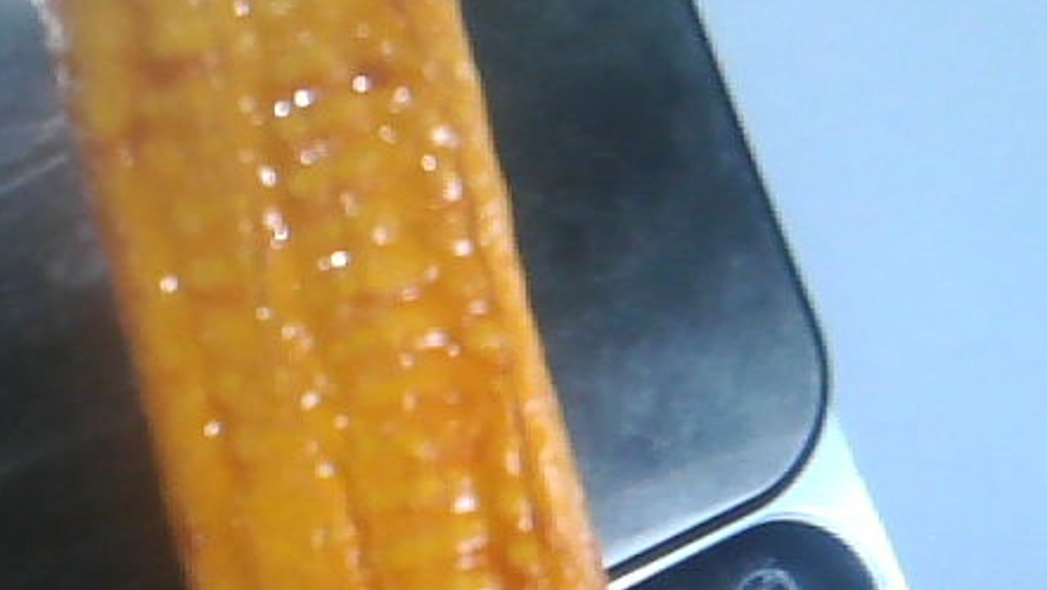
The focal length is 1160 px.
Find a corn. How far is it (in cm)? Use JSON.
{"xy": [373, 486], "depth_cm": 8.4}
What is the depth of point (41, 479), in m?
0.14
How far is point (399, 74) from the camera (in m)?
0.09
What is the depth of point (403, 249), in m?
0.09
